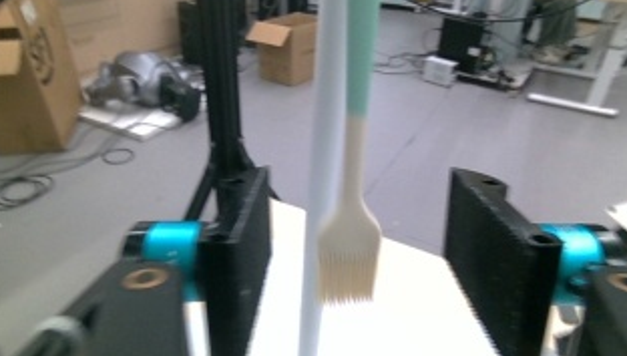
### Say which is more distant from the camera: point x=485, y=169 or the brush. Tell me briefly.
Point x=485, y=169, it's more distant.

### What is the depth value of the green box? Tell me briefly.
I can't spot any green box.

